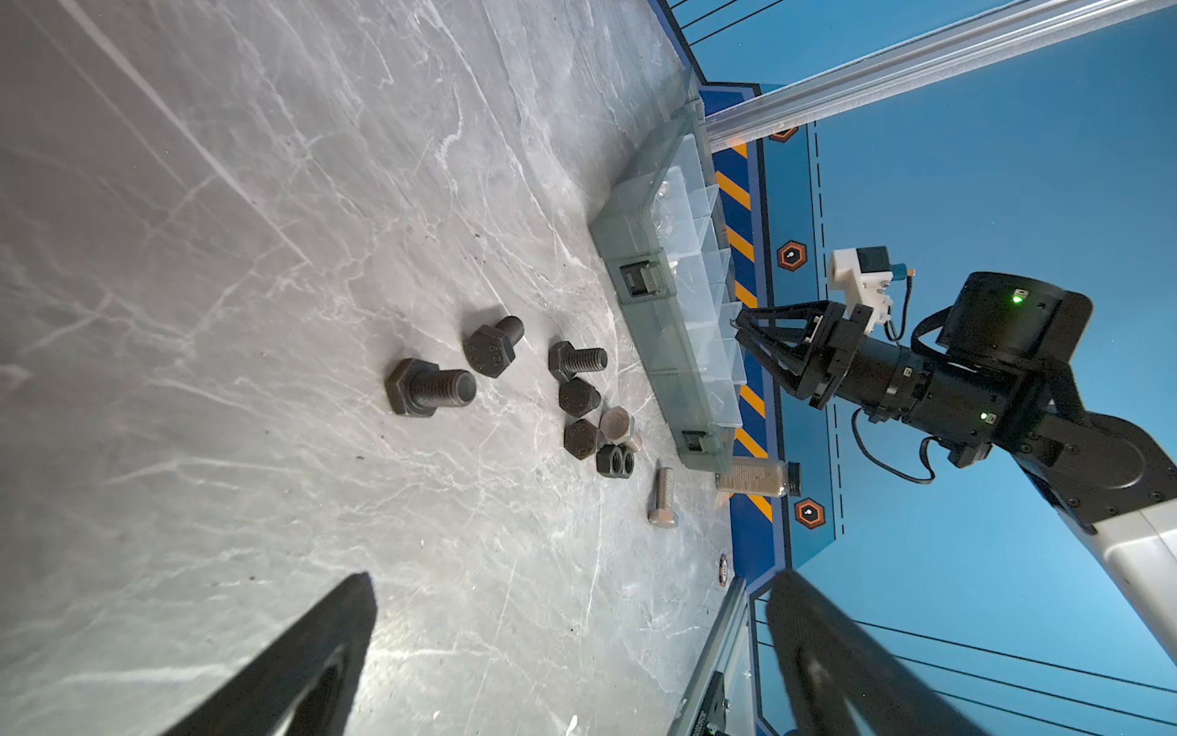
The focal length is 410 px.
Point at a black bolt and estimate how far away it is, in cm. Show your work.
Pixel: (423, 389)
Edge pixels: (385, 381), (471, 402)
Apparent span = √((471 − 385)² + (402 − 381)²) = 89 px
Physical span ≈ 3.6 cm
Distance = focal length × physical span ÷ apparent span = 410 × 3.6 ÷ 89 = 16.6 cm
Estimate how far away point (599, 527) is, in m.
0.306
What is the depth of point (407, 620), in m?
0.169
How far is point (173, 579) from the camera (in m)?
0.111
